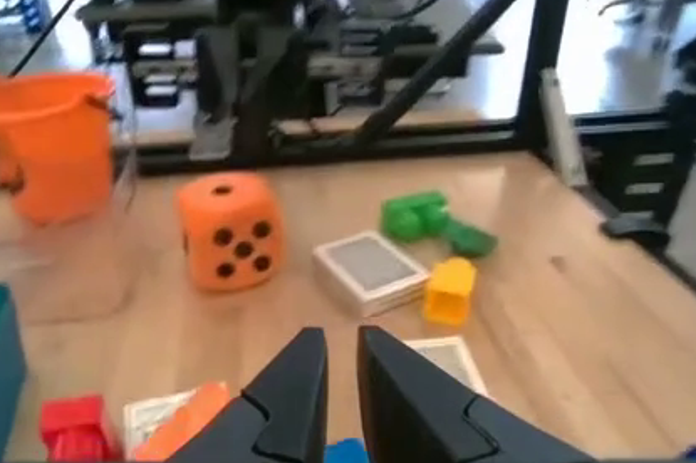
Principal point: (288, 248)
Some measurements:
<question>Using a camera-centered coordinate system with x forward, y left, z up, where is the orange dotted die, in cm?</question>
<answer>(44.3, 4.8, 3.3)</answer>
